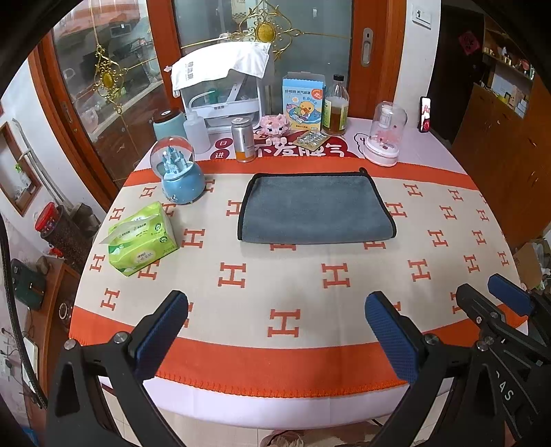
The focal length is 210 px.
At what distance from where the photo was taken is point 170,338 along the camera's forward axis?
3.42 inches

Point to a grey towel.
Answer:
[315, 208]

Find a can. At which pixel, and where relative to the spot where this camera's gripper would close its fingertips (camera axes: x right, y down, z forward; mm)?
(243, 139), offset (-72, -260, 345)

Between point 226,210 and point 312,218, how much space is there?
17.5cm

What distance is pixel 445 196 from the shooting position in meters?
0.440

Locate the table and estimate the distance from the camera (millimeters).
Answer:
(310, 344), 278 millimeters

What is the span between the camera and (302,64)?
63.8 cm

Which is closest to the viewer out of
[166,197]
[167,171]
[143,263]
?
[143,263]

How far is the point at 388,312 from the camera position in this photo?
0.086 metres

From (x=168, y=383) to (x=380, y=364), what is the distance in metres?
0.328

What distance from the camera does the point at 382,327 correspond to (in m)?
0.089

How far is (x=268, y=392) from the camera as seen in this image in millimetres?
237

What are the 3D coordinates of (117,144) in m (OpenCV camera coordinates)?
(-1.141, -0.643, 1.137)

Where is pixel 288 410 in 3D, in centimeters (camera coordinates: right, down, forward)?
(2.0, 25.0, 21.9)

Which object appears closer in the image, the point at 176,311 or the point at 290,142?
the point at 176,311

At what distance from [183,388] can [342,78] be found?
2.554ft

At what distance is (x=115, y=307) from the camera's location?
1.017 ft

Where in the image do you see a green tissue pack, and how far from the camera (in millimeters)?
(143, 239), 327 millimeters

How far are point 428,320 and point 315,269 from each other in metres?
0.232

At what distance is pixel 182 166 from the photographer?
0.405 m
